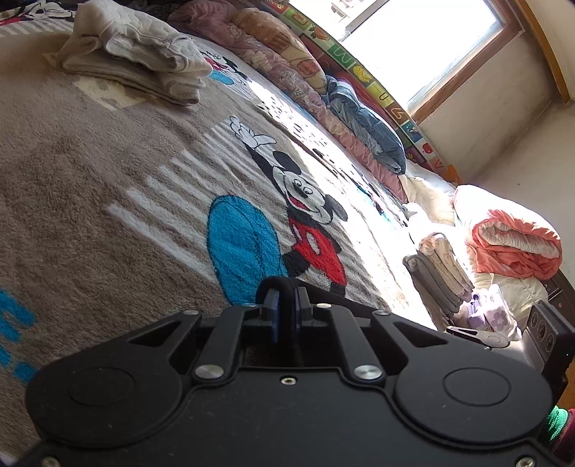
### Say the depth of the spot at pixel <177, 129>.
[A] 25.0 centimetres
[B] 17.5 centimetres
A

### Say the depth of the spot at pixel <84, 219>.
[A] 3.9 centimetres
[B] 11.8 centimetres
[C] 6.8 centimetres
B

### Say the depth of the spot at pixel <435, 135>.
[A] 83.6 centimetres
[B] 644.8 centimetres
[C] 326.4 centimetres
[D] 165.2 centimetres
D

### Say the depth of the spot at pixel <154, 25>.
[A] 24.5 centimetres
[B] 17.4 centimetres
A

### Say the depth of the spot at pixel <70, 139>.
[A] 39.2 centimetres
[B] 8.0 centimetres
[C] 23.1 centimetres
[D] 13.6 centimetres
D

